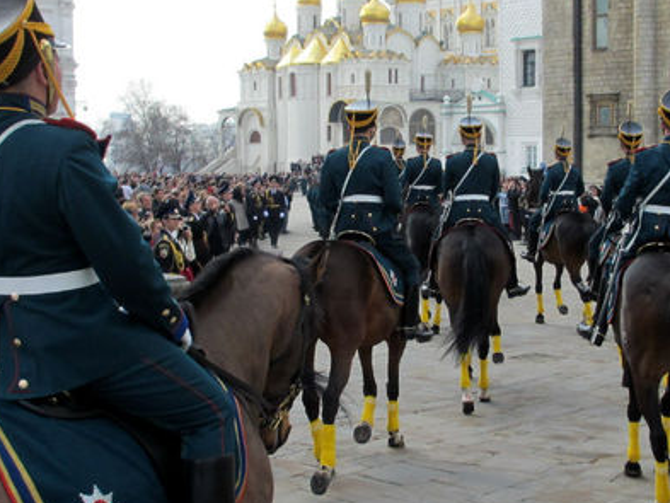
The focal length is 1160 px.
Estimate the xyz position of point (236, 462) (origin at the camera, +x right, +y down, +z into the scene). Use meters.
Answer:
(-0.30, 0.64, 3.56)

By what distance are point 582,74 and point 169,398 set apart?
1209 inches

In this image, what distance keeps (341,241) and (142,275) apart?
5.02m

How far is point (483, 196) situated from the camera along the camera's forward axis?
11.8 m

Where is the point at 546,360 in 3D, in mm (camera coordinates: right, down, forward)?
(2376, 1224, 12893)

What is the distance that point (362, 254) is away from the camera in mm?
8372

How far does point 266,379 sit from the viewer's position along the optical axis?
4.72 meters

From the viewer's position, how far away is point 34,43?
349 cm

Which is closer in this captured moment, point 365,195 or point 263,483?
point 263,483

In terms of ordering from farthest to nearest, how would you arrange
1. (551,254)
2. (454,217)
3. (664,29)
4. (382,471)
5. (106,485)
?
1. (664,29)
2. (551,254)
3. (454,217)
4. (382,471)
5. (106,485)

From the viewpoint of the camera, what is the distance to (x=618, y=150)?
3121 centimetres

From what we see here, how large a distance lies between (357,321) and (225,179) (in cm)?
2400

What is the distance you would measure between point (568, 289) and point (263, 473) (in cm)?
1695

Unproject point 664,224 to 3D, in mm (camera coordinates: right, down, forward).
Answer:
(2206, -183, 7639)

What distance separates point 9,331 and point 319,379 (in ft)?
6.13

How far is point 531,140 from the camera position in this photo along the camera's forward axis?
233 feet

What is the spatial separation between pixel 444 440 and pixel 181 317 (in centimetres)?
595

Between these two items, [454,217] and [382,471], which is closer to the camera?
[382,471]

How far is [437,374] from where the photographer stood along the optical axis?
12.4m

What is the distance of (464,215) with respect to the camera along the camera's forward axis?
1186cm

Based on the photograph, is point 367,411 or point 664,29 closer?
point 367,411

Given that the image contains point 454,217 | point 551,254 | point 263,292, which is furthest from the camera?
point 551,254

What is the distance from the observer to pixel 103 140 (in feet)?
12.0
